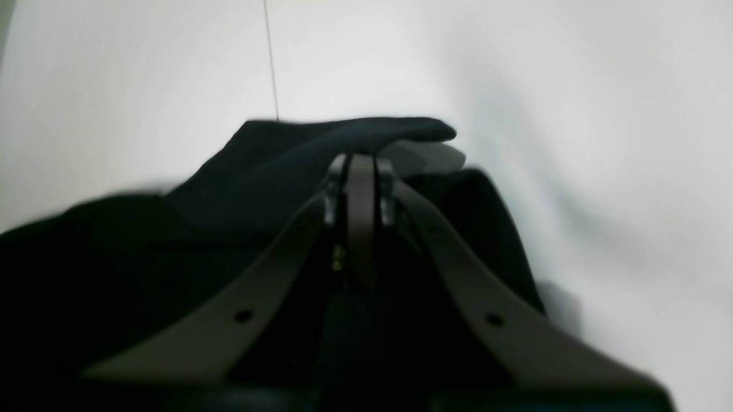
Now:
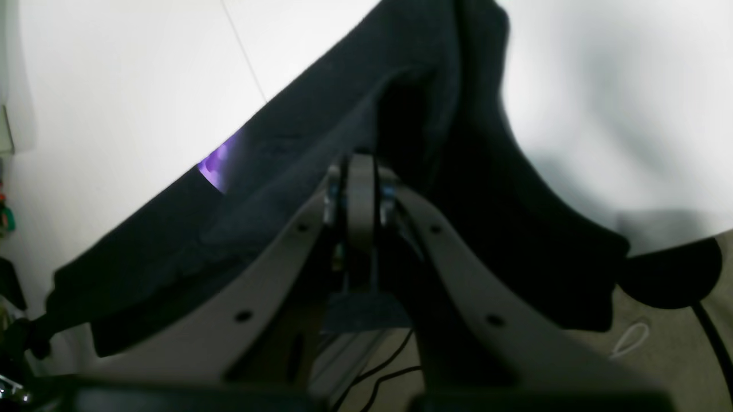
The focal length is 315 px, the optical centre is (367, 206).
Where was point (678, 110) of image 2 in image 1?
out of view
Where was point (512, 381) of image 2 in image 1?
on the gripper
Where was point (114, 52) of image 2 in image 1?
[117, 140]
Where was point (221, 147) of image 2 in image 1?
hidden
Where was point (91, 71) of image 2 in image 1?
[75, 138]
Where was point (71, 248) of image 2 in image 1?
out of view
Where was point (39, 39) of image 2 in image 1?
[19, 65]
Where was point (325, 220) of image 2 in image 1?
on the gripper
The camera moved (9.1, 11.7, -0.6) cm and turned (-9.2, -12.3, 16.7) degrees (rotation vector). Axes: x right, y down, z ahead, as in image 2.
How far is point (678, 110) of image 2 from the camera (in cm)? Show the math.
Same point in image 1: out of view, so can't triangulate
Depth ≈ 14.1 cm
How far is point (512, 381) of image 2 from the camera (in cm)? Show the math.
Same point in image 1: it moves with the camera, so can't triangulate
Depth ≈ 4.6 cm
